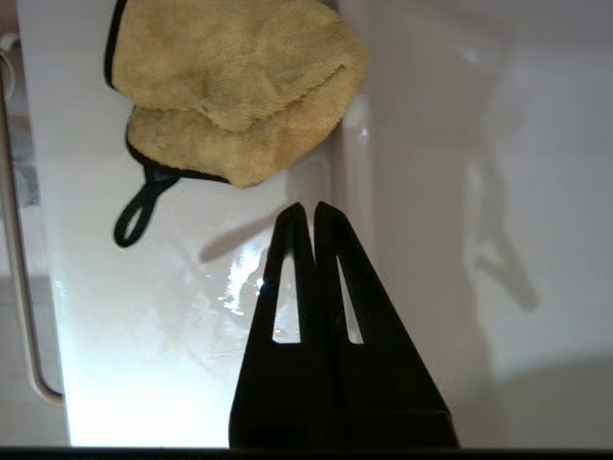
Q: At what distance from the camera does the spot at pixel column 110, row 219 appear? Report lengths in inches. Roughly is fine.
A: 11 inches
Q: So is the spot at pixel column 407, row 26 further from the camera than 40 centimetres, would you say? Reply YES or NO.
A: NO
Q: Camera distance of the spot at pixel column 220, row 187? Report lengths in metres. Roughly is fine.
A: 0.29 metres
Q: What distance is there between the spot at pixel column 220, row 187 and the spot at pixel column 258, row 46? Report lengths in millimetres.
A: 97 millimetres
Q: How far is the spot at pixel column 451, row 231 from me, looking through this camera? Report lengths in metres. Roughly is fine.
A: 0.32 metres
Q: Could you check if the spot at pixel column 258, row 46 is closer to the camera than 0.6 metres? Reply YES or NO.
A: YES
